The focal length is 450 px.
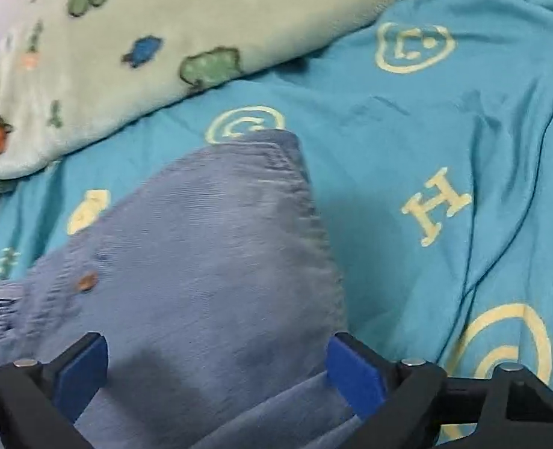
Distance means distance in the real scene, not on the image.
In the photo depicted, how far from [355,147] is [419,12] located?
0.15m

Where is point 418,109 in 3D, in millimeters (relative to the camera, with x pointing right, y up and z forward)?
(96, 76, 285)

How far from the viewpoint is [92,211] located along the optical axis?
419 millimetres

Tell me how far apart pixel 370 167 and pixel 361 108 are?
54mm

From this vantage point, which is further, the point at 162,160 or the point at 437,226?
the point at 162,160

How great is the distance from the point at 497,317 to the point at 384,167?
5.15 inches

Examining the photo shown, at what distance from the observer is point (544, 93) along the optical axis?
0.21 metres

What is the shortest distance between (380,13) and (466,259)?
0.27 meters

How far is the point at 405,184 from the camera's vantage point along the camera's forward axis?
0.27 metres

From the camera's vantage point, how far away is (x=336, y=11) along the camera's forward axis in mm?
386

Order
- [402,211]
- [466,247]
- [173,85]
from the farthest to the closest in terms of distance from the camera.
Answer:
[173,85] → [402,211] → [466,247]

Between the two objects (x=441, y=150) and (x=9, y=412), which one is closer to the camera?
(x=9, y=412)

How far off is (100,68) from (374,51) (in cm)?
33.3

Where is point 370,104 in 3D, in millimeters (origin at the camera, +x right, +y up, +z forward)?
(69, 87, 315)

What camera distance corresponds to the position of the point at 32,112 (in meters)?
0.55

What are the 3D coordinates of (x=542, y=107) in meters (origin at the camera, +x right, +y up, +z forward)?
(0.147, 0.063, 0.209)

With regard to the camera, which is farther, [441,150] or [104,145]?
[104,145]

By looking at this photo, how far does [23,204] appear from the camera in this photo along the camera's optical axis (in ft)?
1.83

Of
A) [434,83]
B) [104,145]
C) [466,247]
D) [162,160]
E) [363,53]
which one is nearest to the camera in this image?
[466,247]

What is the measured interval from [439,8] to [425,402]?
349 millimetres

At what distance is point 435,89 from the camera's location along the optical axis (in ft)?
0.94

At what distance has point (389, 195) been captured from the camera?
26.8 centimetres

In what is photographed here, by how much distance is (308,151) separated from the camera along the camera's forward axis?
32.9 cm
